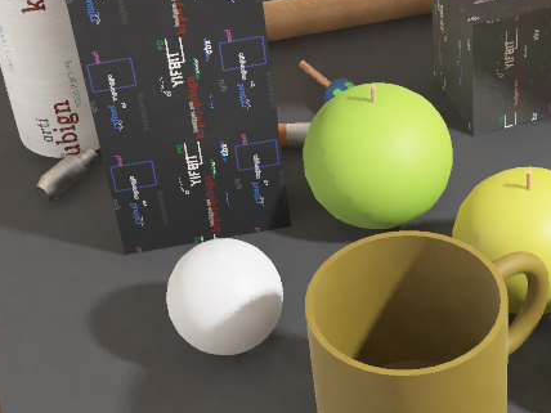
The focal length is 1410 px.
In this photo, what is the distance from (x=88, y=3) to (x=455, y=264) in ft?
0.680

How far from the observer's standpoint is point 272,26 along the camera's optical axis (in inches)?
34.55

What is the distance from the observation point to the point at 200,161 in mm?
723

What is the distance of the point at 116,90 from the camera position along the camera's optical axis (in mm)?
687

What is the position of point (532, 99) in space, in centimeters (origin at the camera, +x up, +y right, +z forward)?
(6.0, 14.5, 79.8)

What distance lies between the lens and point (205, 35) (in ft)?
2.210

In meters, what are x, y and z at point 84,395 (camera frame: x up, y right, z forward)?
(-0.092, -0.093, 0.686)

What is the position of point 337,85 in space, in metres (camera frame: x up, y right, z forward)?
(0.071, 0.036, 0.821)

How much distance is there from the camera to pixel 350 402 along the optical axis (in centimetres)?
58.5

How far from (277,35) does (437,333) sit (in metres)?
0.288

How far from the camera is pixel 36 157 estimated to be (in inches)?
32.67

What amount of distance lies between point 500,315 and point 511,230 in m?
0.082

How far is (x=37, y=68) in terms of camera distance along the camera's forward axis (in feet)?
2.545

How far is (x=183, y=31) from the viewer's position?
670mm

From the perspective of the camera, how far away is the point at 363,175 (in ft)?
2.318
